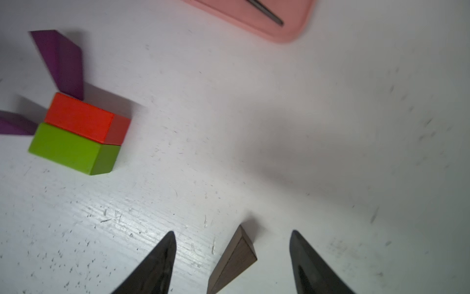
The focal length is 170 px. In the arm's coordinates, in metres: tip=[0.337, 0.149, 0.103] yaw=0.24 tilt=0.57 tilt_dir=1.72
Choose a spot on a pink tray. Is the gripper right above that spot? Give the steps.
Pink tray: pixel (237, 11)
Where the gripper would land: (229, 201)
Error right in the image ~ 0.006 m
Error up in the image ~ 0.211 m
Image right, in the arm's axes = (cos(yaw), sin(yaw)) = (cos(0.24), sin(0.24)) = (0.971, 0.238)
Image up, in the arm's axes = (-sin(yaw), cos(yaw)) = (-0.238, 0.971)
Move = error right * image right + error up * image up = 0.006 * (0.971, 0.238) + 0.211 * (-0.238, 0.971) = (-0.044, 0.206) m
Target = tip + move = (0.337, 0.149) + (-0.044, 0.206) = (0.293, 0.355) m
Length of the move = sqrt((-0.044)**2 + 0.206**2) = 0.211 m
Lined up (within 0.02 m)? 0.211 >= 0.02, so no
